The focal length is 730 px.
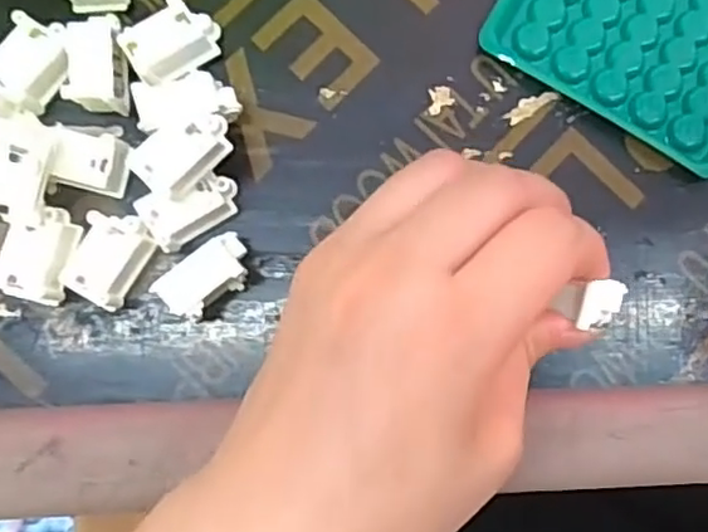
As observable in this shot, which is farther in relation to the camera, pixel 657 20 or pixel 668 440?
pixel 657 20

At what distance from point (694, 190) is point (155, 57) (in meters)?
0.18

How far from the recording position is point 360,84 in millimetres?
257

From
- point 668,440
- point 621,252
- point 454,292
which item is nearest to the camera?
point 454,292

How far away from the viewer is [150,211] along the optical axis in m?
0.24

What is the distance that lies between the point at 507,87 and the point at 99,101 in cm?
13.0

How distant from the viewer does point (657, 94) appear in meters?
0.24

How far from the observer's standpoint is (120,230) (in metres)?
0.24

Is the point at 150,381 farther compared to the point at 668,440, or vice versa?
the point at 150,381

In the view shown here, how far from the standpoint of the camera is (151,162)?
23.1 cm

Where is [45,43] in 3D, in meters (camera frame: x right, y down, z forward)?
(-0.092, -0.069, 0.256)

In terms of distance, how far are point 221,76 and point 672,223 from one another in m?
0.16

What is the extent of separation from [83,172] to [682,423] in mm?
204

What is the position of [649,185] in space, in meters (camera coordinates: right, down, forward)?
(0.104, -0.028, 0.243)

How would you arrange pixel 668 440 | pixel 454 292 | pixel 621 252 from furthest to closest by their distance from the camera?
pixel 621 252, pixel 668 440, pixel 454 292

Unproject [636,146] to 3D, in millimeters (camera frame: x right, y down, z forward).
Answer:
(100, -42, 245)

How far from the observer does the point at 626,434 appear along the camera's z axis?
8.72 inches

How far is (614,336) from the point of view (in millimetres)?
238

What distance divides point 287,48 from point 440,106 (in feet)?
0.18

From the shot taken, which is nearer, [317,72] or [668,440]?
[668,440]

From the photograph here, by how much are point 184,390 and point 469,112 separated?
0.13 metres

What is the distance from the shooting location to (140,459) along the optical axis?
24.0cm

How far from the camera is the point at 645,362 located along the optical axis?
234 millimetres
